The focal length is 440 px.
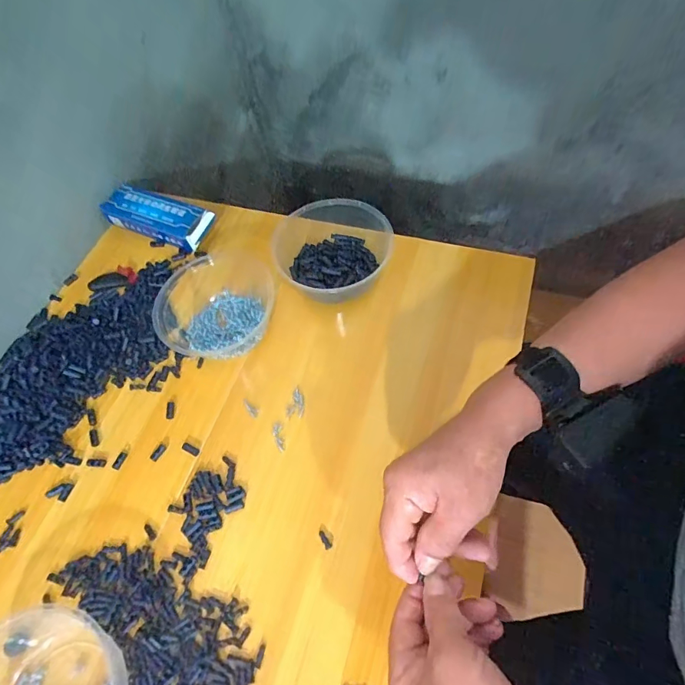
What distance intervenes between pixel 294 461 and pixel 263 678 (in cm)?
17.8

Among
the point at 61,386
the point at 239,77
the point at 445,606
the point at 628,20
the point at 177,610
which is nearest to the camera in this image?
the point at 445,606

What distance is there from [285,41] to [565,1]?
0.44 m

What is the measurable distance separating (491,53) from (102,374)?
2.264ft

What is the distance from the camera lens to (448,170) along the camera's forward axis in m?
0.94

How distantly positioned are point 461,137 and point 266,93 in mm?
385

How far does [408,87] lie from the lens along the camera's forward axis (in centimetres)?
77.2

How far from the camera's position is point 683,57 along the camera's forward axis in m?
0.63

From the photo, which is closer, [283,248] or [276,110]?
[283,248]

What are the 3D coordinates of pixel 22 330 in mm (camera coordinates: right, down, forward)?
(-407, -15, 563)

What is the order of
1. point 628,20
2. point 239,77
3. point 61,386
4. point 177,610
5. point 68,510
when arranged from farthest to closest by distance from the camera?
1. point 239,77
2. point 628,20
3. point 61,386
4. point 68,510
5. point 177,610

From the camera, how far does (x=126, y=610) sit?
1.289 feet

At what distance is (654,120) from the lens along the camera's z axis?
75.8 cm

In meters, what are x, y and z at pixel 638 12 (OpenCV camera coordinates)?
(0.367, -0.409, 0.549)

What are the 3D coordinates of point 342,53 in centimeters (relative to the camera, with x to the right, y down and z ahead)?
(-0.1, -48.1, 73.6)

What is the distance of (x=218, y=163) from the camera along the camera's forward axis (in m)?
0.86

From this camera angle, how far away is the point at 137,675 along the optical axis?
1.213ft

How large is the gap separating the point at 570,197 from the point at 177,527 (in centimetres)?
97.0

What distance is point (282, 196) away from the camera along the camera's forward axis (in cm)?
96.7

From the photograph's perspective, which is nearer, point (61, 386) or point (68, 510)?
point (68, 510)

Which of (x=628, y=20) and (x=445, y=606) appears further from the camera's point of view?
(x=628, y=20)

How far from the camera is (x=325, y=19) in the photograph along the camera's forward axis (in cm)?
67.1

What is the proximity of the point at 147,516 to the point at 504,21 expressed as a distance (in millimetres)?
723
